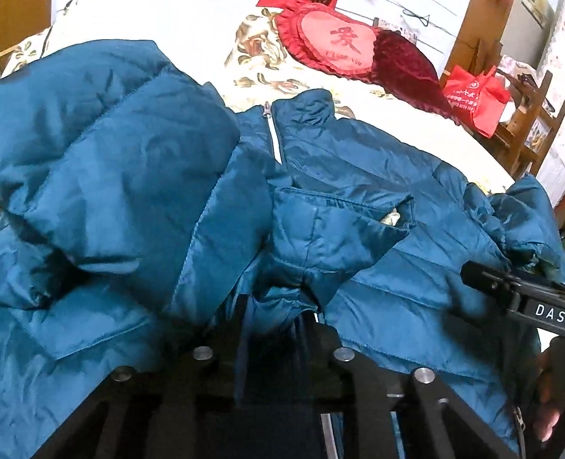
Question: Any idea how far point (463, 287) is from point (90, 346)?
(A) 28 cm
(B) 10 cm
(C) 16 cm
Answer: (A)

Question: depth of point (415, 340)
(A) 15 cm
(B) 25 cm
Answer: (A)

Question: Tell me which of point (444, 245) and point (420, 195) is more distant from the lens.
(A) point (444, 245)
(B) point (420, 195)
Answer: (B)

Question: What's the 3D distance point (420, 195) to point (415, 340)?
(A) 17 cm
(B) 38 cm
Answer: (A)

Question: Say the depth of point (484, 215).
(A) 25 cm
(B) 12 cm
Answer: (A)

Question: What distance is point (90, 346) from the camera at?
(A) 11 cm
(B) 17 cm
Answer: (A)

